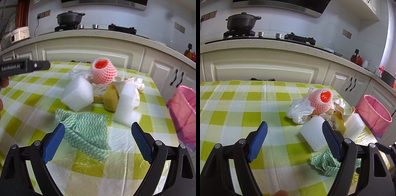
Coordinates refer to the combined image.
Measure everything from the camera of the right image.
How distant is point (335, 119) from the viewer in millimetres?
252

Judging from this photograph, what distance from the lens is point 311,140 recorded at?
0.181 metres

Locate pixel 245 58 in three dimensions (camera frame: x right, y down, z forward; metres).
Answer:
(-0.250, -0.189, 0.363)

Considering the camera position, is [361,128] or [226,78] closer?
[361,128]

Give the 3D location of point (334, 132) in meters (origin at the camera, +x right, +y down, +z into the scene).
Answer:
(0.038, 0.036, 0.088)

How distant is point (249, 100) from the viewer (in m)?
0.300

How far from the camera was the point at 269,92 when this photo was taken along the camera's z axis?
36.6 cm

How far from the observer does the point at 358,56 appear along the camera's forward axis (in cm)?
95.6

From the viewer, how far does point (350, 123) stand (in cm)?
22.8

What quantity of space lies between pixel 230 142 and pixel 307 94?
0.840ft

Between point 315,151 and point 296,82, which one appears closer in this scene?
point 315,151

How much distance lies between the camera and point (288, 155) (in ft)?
0.599

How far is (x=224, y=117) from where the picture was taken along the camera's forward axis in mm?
207

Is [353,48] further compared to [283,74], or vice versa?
[353,48]

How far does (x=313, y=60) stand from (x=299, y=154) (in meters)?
0.449

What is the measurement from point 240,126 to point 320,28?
1.164 metres

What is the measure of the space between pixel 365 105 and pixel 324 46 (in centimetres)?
91.5
